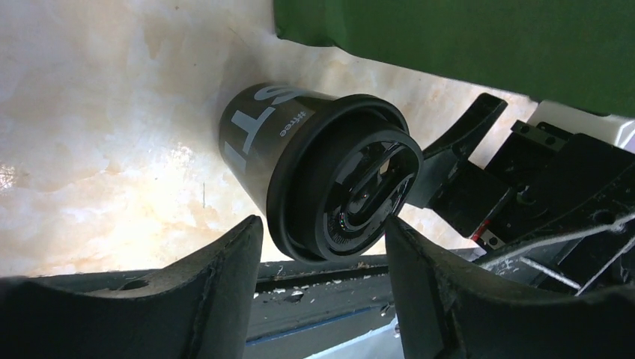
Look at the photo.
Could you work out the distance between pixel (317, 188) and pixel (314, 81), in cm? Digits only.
13.3
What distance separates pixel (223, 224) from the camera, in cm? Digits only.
24.3
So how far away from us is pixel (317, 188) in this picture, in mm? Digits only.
131
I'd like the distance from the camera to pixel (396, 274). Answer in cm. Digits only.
12.5
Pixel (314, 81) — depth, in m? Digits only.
0.240
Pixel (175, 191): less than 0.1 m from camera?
No
